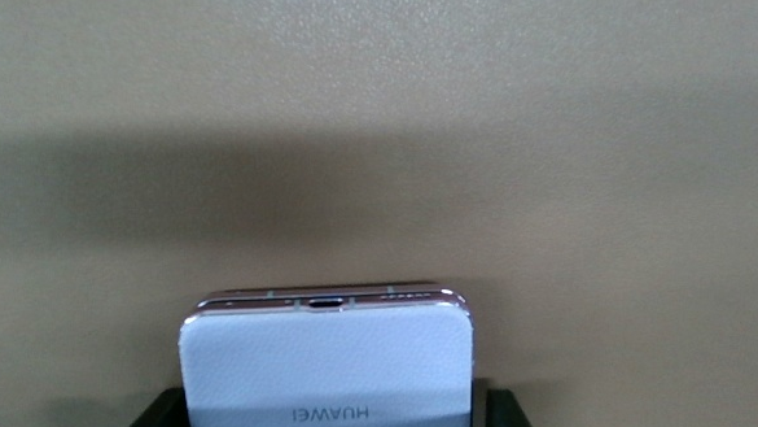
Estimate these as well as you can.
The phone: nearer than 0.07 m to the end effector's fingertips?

Yes.

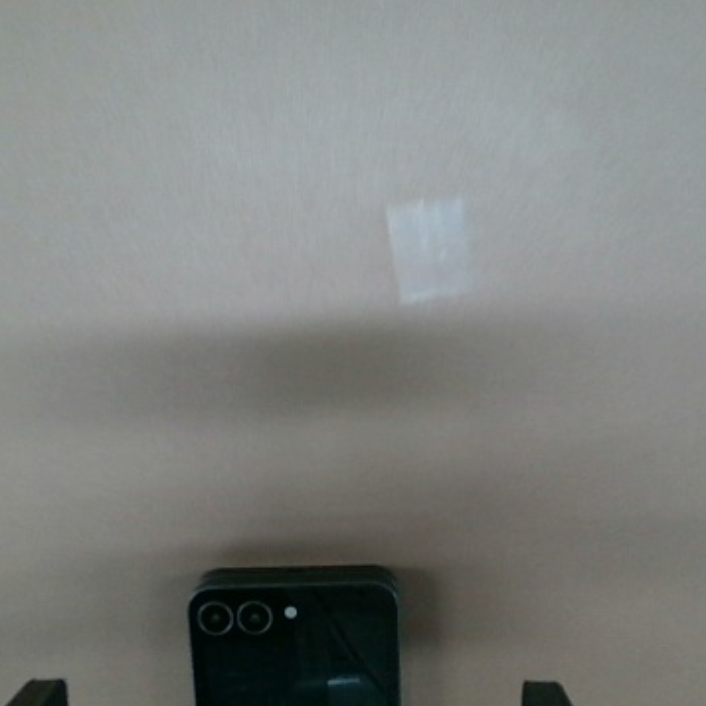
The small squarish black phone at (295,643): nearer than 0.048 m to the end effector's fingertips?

No.

